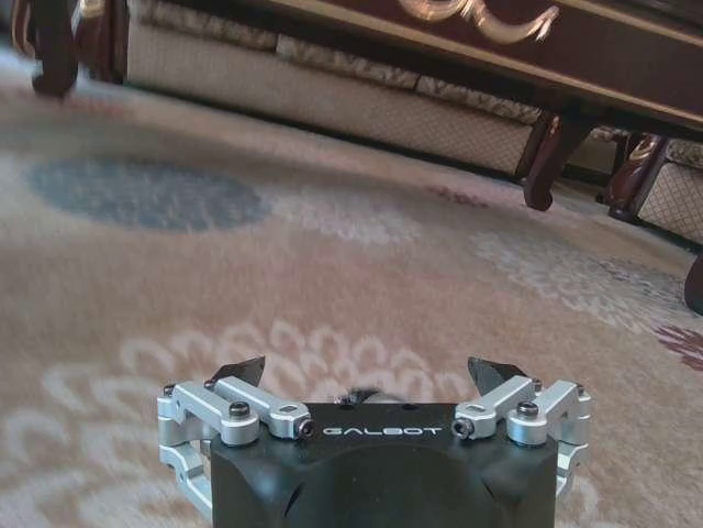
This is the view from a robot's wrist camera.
- Compute the depth of point (89, 494) in camera coordinates. [cm] Tell me briefly.
- Depth: 23.8 centimetres.
- is point (383, 84) nearer to camera compared to point (151, 473)
- No
- How far are point (58, 287) and point (632, 326) from each other? [cm] Tell me briefly.
- About 77.3 centimetres, straight-line.
- In this photo, does point (282, 106) lie less than 87 centimetres from the point the shot was taken from?
- No
- Depth of point (58, 287) from the viewer? [cm] Tell me briefly.
- 40.4 centimetres, roughly.
